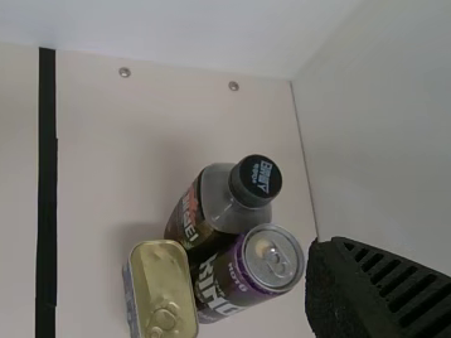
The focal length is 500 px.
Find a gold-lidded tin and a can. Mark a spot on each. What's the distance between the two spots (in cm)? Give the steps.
Gold-lidded tin: pixel (161, 307), depth ≈ 44.9 cm
Can: pixel (262, 266), depth ≈ 37.7 cm
Difference across the image ≈ 8.9 cm
Depth difference = 44.9 - 37.7 = 7.2 cm
Distance = √(difference across the image² + depth difference²) = √(8.9² + 7.2²) = 11.4 cm
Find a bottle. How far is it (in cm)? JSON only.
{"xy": [228, 199], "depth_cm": 40.4}
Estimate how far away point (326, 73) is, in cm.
58.2
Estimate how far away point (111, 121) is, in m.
0.552
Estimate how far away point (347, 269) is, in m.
0.098
